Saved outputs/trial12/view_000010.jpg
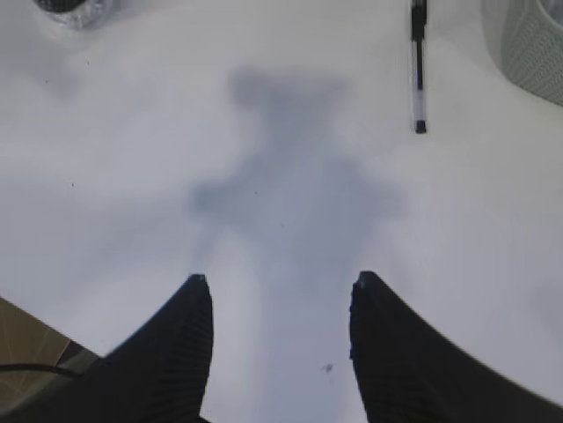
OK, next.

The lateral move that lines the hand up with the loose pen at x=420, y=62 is 13 cm right.
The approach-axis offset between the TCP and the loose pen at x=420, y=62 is 28 cm.
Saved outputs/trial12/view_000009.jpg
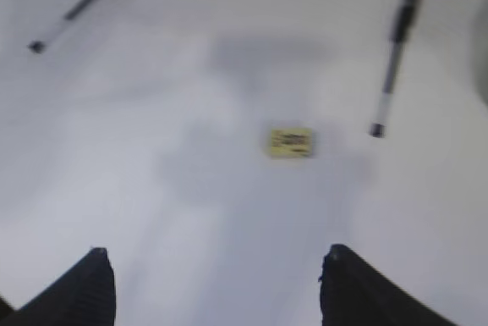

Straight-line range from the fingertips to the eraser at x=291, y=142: 21 cm.
